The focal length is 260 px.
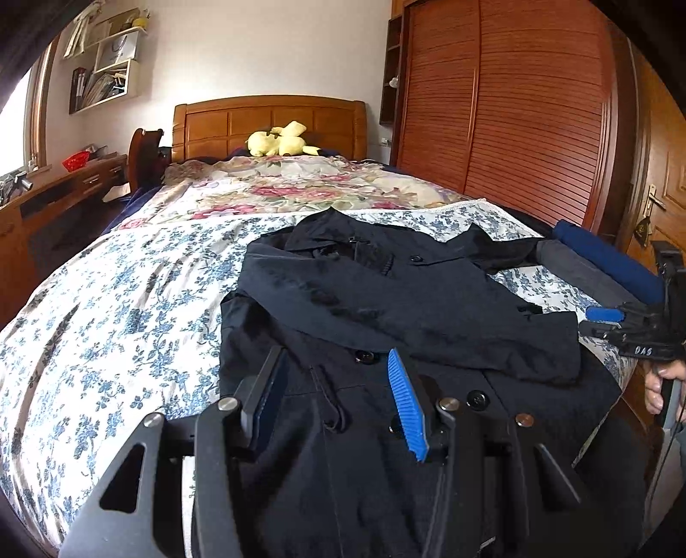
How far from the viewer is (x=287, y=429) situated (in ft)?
0.618

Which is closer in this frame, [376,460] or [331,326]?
[376,460]

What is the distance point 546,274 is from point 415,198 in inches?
22.82

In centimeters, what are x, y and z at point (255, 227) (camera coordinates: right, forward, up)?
(-21.5, 62.7, 14.6)

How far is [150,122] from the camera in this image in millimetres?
1260

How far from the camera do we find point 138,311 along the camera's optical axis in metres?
0.314

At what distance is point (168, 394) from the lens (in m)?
0.211

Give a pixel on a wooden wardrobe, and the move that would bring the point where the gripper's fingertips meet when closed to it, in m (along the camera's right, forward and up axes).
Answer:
[515,107], offset (0.719, 0.588, 0.766)

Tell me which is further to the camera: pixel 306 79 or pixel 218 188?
pixel 306 79

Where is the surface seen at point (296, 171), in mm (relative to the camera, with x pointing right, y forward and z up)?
(-250, 1363, 637)

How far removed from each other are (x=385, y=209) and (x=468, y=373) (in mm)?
647

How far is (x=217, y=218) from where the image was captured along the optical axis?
0.665 meters

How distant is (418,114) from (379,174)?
54.2cm

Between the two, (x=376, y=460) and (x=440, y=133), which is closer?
(x=376, y=460)

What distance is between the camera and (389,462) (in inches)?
6.44

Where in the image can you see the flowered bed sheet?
(107, 309)

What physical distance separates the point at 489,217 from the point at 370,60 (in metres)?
1.796

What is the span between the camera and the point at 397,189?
1.040m

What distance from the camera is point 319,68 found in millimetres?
1485

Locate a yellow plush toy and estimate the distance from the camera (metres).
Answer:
[283,141], 1.500 metres

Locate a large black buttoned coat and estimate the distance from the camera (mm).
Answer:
(386, 309), 348 mm
